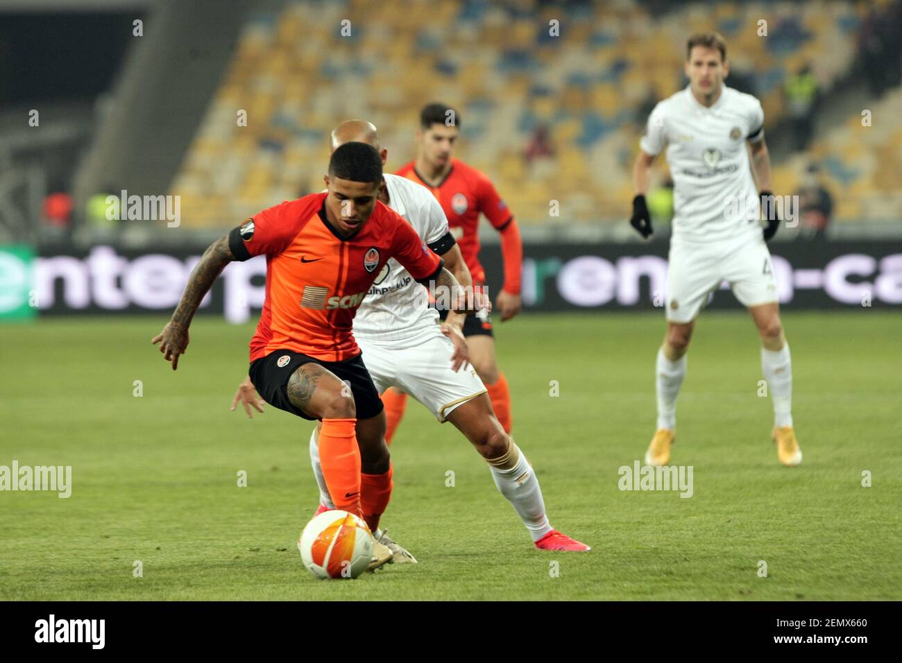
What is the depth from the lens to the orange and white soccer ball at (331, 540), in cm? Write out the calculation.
Edges: (298, 544), (374, 544)
True size across the view ≈ 27.0 cm
Size in the image = 374 - 298 = 76 px
Focal length ≈ 1470 px
Depth = focal length × true size / size in the image = 1470 × 27.0 / 76 = 522.2 cm
